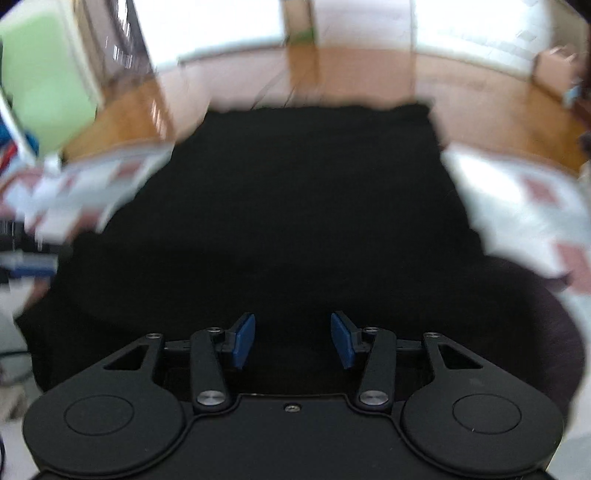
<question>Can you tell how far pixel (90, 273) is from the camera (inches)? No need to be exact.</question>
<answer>8</answer>
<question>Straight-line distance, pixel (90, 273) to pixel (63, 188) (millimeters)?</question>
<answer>388</answer>
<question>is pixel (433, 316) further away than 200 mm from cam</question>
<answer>No.</answer>
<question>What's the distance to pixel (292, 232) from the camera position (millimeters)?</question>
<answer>231</answer>
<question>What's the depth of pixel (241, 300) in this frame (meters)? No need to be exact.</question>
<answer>0.18</answer>
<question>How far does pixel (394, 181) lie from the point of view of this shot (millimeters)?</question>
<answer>263</answer>
